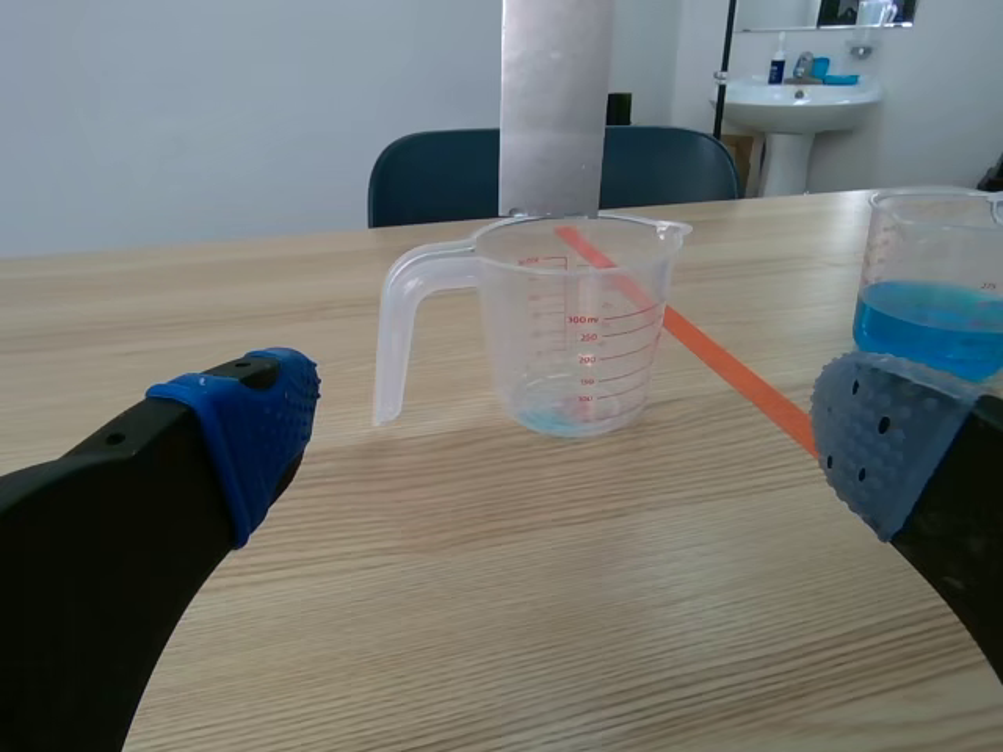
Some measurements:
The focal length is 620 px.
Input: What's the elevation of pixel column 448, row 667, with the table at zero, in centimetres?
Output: about 0.0 centimetres
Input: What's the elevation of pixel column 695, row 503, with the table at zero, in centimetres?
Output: about 0.0 centimetres
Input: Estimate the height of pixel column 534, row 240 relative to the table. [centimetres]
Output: about 8.2 centimetres
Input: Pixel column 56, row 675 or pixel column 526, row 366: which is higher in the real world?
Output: pixel column 56, row 675
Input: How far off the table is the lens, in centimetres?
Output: about 16.6 centimetres
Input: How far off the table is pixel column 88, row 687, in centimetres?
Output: about 10.6 centimetres
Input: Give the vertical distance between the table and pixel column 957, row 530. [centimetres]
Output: about 11.1 centimetres
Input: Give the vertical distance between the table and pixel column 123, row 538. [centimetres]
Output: about 11.7 centimetres
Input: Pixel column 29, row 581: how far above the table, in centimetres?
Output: about 12.2 centimetres
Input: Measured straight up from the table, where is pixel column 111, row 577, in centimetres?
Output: about 11.5 centimetres
